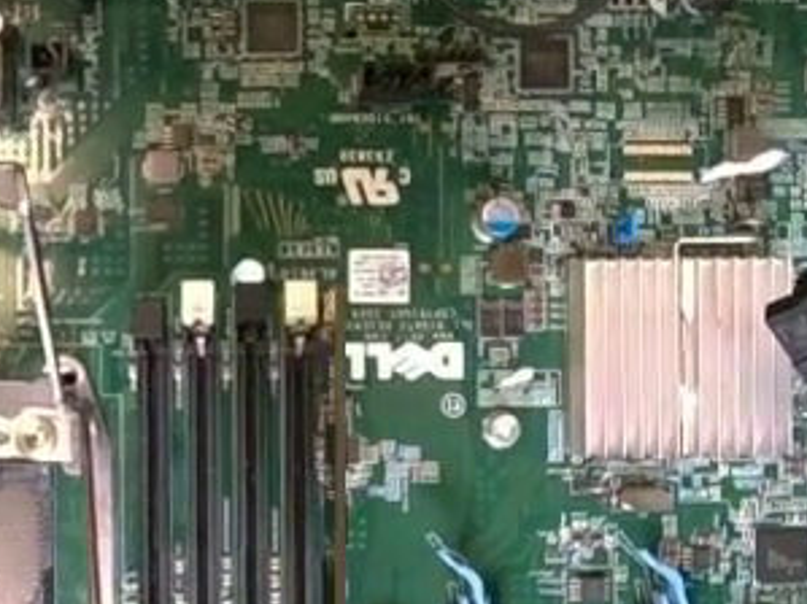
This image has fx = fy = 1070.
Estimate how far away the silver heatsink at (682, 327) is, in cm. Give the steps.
Physical span: about 4.2 cm
Edges: (682, 254), (682, 457)
Span in pixels = 457 - 254 = 203 px
Distance from the camera = focal length * physical span / span in pixels = 1070 * 4.2 / 203 = 22.1 cm
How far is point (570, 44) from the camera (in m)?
0.229
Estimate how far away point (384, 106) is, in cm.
22.8
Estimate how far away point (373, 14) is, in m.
0.229
